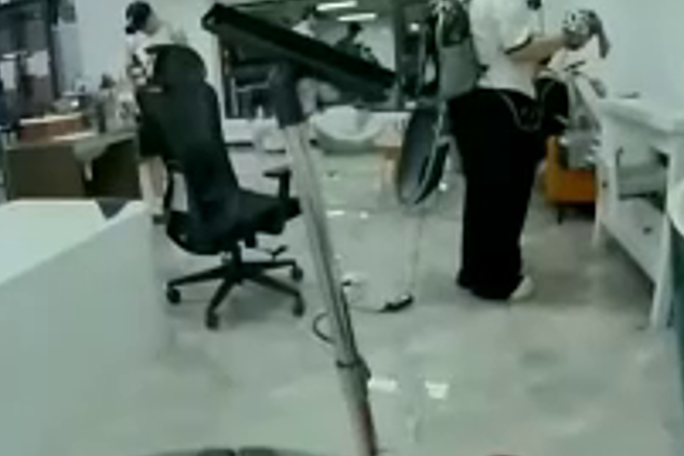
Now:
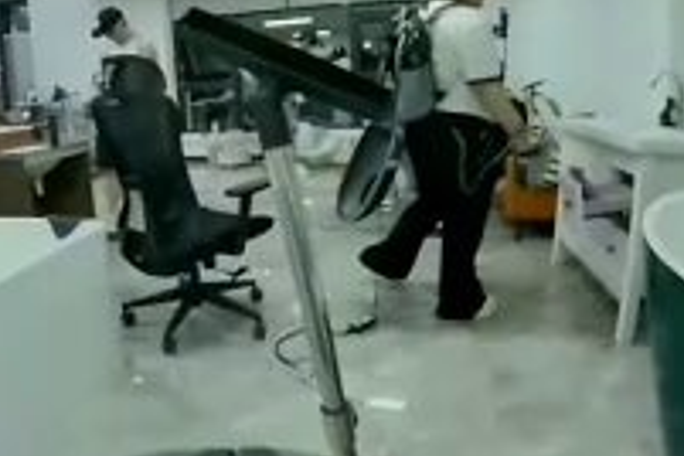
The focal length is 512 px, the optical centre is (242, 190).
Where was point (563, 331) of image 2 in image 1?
[600, 311]
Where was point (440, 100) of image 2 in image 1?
[482, 76]
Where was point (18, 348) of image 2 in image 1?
[62, 325]
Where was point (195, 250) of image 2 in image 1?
[236, 229]
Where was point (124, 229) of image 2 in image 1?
[168, 211]
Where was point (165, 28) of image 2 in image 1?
[208, 16]
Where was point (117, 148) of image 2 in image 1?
[161, 133]
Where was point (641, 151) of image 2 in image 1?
[674, 131]
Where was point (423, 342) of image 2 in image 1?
[459, 320]
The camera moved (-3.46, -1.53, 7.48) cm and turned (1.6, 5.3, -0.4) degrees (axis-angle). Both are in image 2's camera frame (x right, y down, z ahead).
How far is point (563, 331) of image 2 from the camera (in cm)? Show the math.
Match in image 1: (600, 311)
Lens distortion: too large to triangulate
Depth by eye ≈ 183.1 cm
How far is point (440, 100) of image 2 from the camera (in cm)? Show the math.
Match in image 1: (482, 76)
Lens distortion: too large to triangulate
Depth by eye ≈ 191.3 cm
